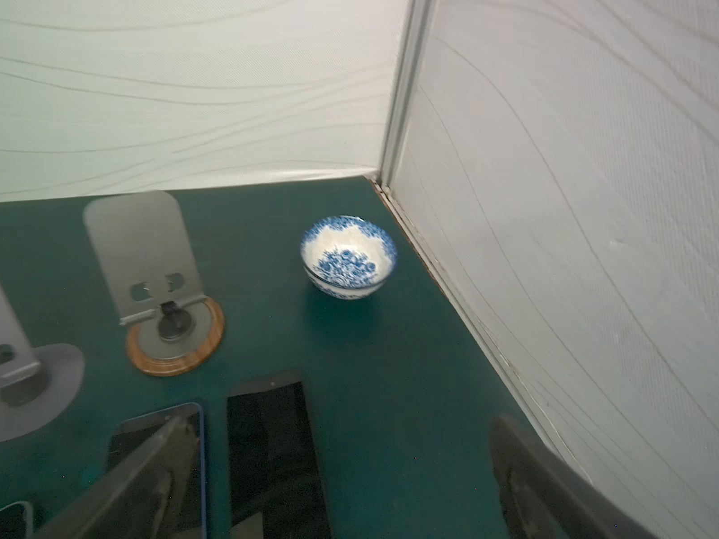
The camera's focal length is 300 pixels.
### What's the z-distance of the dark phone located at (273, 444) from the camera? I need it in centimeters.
26.1

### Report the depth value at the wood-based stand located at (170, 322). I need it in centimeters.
31.7

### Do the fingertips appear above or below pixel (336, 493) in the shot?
above

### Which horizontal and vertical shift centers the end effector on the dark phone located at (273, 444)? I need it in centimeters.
left: 5.3, down: 16.2

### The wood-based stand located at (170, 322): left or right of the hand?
left

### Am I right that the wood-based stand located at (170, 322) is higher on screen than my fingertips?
yes

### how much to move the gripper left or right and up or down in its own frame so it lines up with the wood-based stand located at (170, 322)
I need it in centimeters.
left: 17.2, down: 10.9

